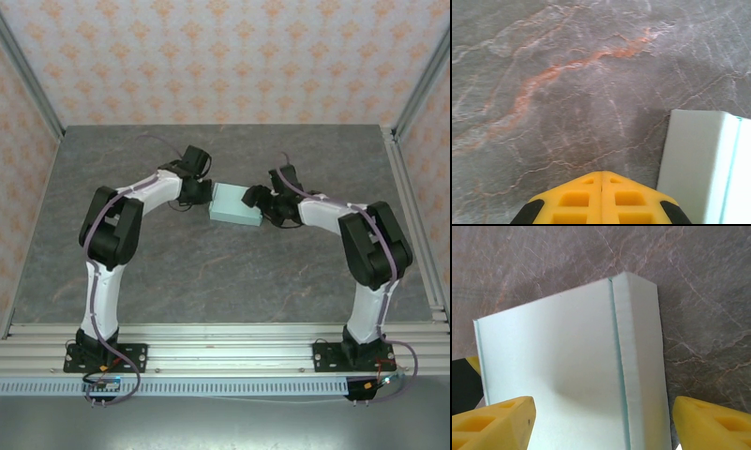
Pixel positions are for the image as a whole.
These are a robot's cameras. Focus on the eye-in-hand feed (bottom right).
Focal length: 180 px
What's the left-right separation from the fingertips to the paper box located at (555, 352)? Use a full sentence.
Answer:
The lateral shift required before the jaws line up with the paper box located at (555, 352) is 2.7 centimeters left.
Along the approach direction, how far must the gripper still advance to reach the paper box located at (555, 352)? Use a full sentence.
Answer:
Projected onto the approach axis, the distance from the fingertips to the paper box located at (555, 352) comes to 1.7 centimeters.
